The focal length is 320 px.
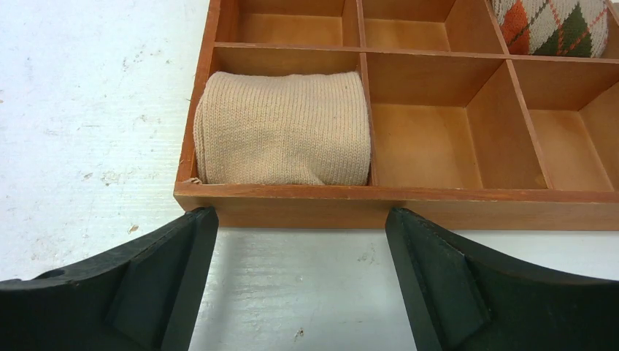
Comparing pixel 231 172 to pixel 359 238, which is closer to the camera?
pixel 231 172

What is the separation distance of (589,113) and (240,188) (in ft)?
0.769

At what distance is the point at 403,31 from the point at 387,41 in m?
0.018

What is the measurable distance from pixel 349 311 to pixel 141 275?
0.372 ft

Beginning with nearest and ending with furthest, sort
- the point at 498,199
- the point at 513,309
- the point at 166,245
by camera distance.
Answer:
the point at 513,309 < the point at 166,245 < the point at 498,199

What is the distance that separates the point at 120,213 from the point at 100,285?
135 mm

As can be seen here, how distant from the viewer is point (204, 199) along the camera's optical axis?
13.5cm

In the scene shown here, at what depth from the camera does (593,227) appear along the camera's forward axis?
176 mm

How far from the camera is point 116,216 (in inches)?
7.20

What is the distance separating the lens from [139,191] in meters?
0.191

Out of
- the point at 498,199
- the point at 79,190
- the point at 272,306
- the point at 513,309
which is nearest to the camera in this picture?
the point at 513,309

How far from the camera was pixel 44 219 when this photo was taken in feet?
0.586

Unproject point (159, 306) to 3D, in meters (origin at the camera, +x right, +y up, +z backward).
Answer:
(-0.043, -0.038, -0.092)

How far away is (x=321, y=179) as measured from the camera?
14.7 centimetres

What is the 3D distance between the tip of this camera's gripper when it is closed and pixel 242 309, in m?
0.061

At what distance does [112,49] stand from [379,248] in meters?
0.241

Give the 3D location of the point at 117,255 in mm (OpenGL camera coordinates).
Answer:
(-53, -22, -87)

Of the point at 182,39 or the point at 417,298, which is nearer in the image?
the point at 417,298

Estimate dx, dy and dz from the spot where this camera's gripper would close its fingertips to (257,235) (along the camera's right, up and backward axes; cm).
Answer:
(-2.5, -1.6, -2.9)

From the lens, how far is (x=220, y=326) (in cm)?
15.9

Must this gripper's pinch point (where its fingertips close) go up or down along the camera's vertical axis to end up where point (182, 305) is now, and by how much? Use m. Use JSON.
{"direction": "down", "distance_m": 0.027}

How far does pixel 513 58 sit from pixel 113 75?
10.36 inches

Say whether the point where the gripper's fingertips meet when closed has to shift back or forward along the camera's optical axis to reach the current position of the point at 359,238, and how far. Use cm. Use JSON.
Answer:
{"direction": "forward", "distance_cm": 3.1}

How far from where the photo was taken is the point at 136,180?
0.194m

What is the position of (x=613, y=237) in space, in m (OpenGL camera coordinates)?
(0.188, -0.038, -0.192)

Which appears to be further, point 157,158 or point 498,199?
point 157,158

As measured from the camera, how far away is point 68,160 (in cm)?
19.6
